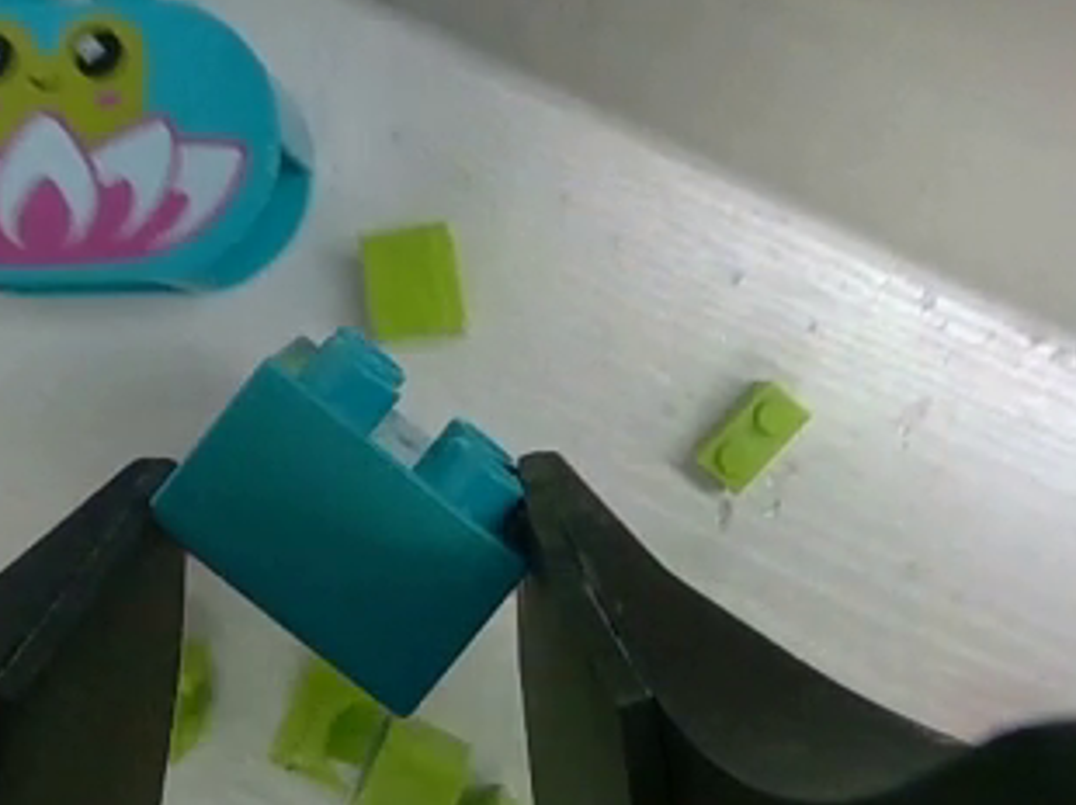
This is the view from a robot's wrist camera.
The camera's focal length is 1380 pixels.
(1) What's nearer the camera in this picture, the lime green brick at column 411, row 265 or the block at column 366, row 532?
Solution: block
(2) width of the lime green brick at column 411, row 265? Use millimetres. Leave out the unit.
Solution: 13
